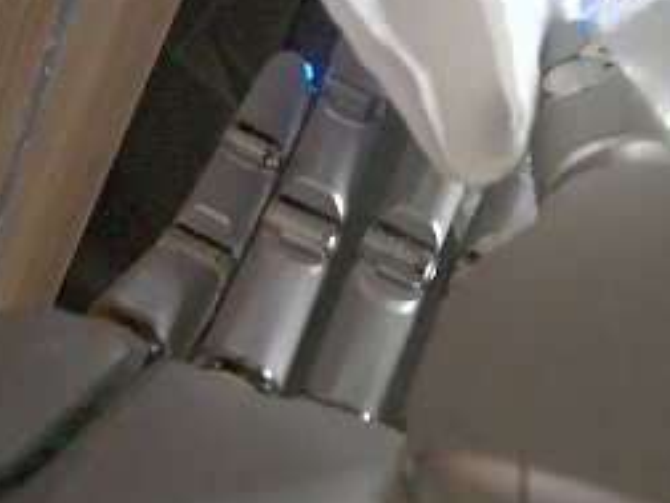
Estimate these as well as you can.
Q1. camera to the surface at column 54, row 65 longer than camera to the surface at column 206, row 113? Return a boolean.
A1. false

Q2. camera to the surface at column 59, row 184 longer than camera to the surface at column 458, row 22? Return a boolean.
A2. true

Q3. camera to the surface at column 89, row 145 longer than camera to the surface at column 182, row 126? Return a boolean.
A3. false

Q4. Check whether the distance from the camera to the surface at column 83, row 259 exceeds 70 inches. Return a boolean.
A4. false

